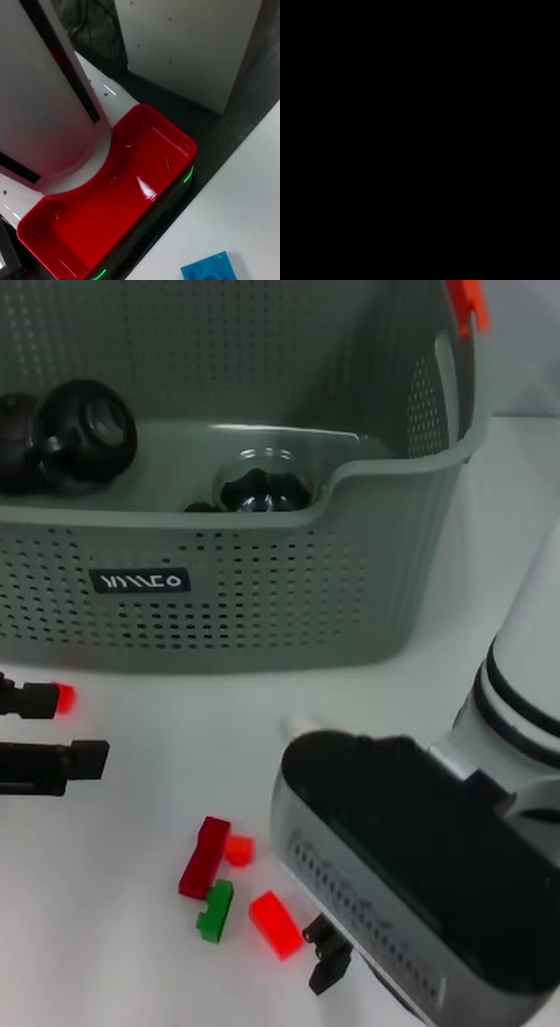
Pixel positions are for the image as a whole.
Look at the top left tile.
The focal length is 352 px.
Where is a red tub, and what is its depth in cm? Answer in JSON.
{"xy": [120, 192], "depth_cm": 74.2}
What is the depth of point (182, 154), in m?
0.761
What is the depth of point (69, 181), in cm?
66.0
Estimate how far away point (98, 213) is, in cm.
73.0
